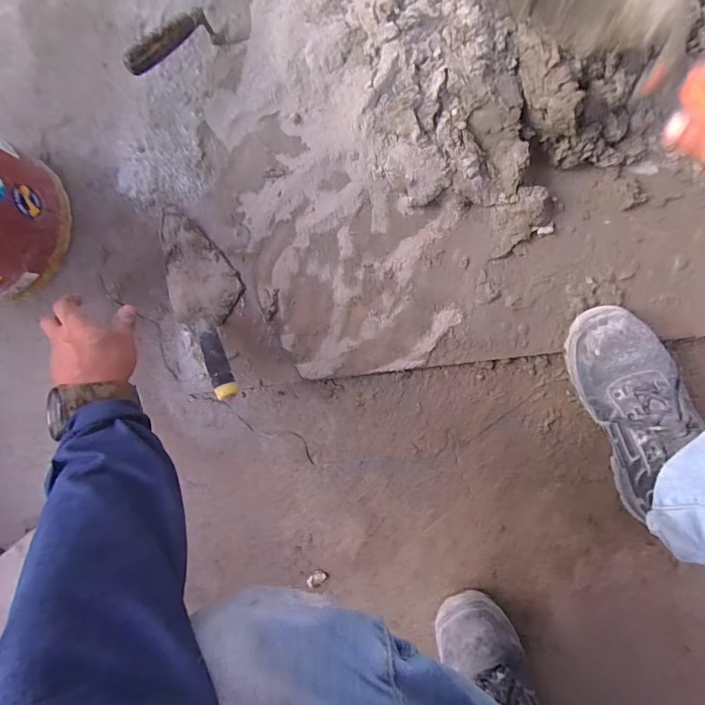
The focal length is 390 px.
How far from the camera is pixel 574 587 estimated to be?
1.721 ft

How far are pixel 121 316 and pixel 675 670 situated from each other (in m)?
0.826

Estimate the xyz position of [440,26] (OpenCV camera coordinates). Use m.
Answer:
(0.106, -0.391, 0.465)

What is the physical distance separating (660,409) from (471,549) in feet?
0.963

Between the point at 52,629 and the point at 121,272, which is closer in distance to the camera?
the point at 52,629

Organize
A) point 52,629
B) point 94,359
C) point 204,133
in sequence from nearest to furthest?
point 52,629
point 94,359
point 204,133

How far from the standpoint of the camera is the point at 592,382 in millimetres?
475

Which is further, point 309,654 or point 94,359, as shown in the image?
point 94,359

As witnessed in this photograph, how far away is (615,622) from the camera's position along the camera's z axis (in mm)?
523

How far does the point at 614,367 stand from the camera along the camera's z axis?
457 millimetres

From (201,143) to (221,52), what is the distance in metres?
0.139

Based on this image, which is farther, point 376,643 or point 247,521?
point 247,521

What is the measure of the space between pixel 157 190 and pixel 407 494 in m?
0.609

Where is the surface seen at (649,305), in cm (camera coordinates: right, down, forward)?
(38.5, -6.1, 50.3)

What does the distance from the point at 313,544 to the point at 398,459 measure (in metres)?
0.175

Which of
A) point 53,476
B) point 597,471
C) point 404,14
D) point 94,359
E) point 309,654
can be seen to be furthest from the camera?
point 597,471

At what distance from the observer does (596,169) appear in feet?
1.655

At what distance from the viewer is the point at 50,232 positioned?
0.640 m

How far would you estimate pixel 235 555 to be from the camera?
0.567 m

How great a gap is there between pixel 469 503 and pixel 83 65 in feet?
3.122

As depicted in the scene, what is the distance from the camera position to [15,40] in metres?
0.715

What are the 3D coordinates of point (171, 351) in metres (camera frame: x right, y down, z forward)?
(-0.286, -0.001, 0.612)

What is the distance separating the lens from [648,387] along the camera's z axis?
0.448 metres
